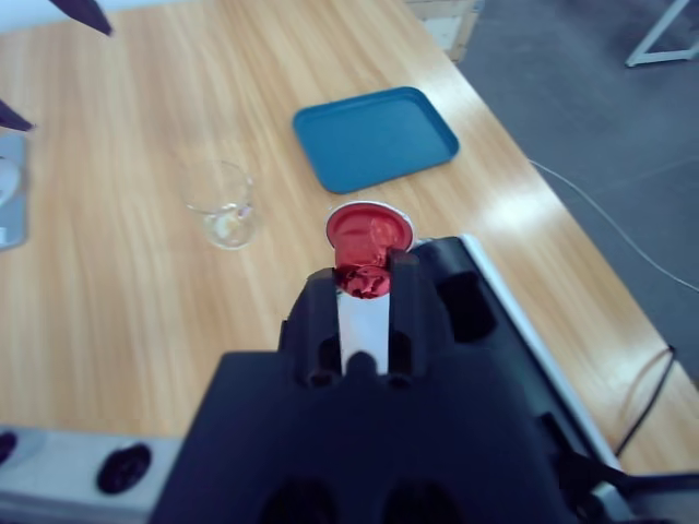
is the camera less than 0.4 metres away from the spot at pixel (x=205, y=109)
no

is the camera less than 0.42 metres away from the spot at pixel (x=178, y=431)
yes

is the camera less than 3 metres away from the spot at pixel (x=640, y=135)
yes

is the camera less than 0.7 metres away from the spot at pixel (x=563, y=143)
no

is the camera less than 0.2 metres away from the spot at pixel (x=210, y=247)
no

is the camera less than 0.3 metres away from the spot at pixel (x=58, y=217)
no

